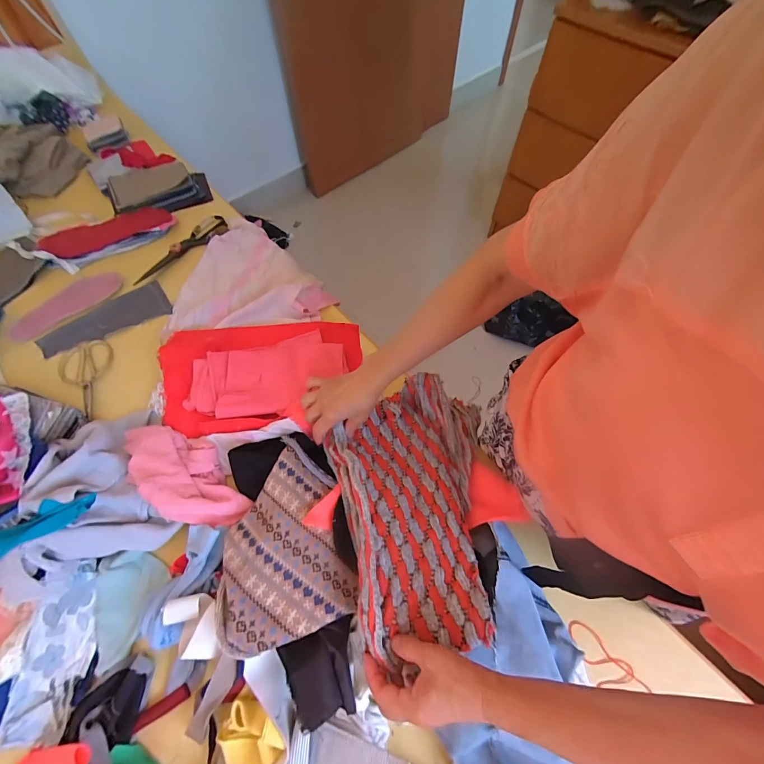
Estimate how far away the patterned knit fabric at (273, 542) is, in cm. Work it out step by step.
Edges: (287, 441), (285, 643)
Physical span across the line of sight ≈ 26.6 cm
Span in pixels = √((287 - 285)² + (643 - 441)²) = 202 px
Focal length ≈ 350 px
Depth = focal length × physical span / span in pixels = 350 × 26.6 / 202 = 46.1 cm
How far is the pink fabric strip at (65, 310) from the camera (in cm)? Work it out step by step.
Edges: (9, 336), (119, 274)
Physical span across the line of sight ≈ 25.0 cm
Span in pixels = √((119 - 9)² + (336 - 274)²) = 126 px
Depth = focal length × physical span / span in pixels = 350 × 25.0 / 126 = 69.4 cm
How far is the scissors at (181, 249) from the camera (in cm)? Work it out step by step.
Edges: (133, 284), (227, 223)
Physical span across the line of sight ≈ 24.0 cm
Span in pixels = √((227 - 133)² + (284 - 223)²) = 112 px
Depth = focal length × physical span / span in pixels = 350 × 24.0 / 112 = 75.0 cm
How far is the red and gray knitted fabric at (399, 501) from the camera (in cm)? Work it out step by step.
Edges: (411, 375), (464, 651)
Physical span across the line of sight ≈ 38.6 cm
Span in pixels = √((464 - 411)² + (651 - 375)²) = 281 px
Depth = focal length × physical span / span in pixels = 350 × 38.6 / 281 = 48.1 cm
